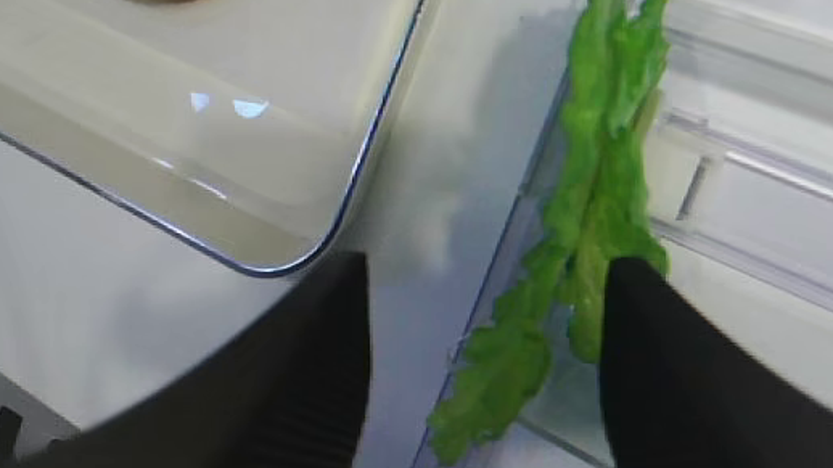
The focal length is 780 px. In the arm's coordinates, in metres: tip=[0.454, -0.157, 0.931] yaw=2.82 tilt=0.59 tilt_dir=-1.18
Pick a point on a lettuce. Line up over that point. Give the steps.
Lettuce: pixel (597, 193)
Going straight down, the gripper lands at: (654, 241)
Gap right in the picture ≈ 0.009 m (as if seen from straight overhead; perspective puts the point's pixel left of the landing spot)
Gap up in the picture ≈ 0.015 m
Picture right, in the arm's axes = (cos(yaw), sin(yaw)) = (cos(2.82), sin(2.82)) = (-0.949, 0.316)
Picture up, in the arm's axes = (-sin(yaw), cos(yaw)) = (-0.316, -0.949)
Move = gap right · picture right + gap up · picture up = 0.009 · (-0.949, 0.316) + 0.015 · (-0.316, -0.949) = (-0.013, -0.011) m
New position = tip + move = (0.454, -0.157) + (-0.013, -0.011) = (0.441, -0.168) m
Length of the move = √((-0.013)² + (-0.011)²) = 0.017 m
Lined up before moving (within 0.02 m)? 0.017 < 0.02, so yes
